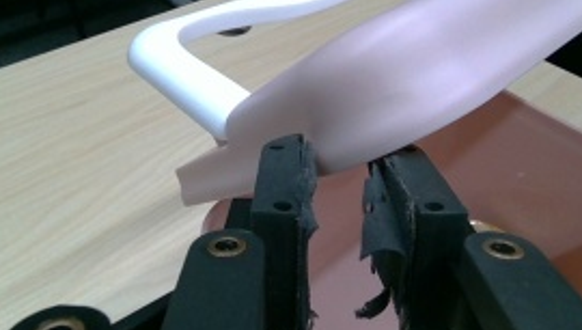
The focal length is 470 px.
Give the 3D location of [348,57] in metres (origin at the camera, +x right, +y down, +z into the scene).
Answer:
(0.012, -0.022, 0.094)

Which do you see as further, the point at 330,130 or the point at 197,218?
the point at 197,218

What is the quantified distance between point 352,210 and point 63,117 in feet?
1.010

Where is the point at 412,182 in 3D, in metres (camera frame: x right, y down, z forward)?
(0.022, 0.003, 0.084)

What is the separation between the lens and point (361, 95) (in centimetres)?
9.5

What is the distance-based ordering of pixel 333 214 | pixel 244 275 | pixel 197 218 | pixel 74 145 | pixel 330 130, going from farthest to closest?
pixel 74 145
pixel 197 218
pixel 333 214
pixel 330 130
pixel 244 275

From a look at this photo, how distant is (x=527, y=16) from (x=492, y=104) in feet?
0.714

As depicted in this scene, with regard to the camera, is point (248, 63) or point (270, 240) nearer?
point (270, 240)

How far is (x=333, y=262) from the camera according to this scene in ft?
1.151

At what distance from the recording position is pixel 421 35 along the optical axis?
0.092 meters

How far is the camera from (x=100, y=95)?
1.608 ft

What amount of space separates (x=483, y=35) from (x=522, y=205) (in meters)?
0.262

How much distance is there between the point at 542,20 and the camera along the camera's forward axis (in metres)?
0.107

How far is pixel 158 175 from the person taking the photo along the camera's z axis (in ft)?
1.354

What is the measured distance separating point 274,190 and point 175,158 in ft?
1.177

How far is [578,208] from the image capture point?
0.951ft

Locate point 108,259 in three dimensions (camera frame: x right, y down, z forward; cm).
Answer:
(-13.5, 7.0, 35.2)

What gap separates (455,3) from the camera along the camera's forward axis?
9.6 centimetres

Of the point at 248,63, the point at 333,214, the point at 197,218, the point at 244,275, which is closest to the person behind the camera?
the point at 244,275

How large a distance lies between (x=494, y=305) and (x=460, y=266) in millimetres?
13

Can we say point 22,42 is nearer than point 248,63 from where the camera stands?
No

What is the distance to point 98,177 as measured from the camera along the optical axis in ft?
1.339

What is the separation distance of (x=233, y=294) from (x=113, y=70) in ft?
1.684
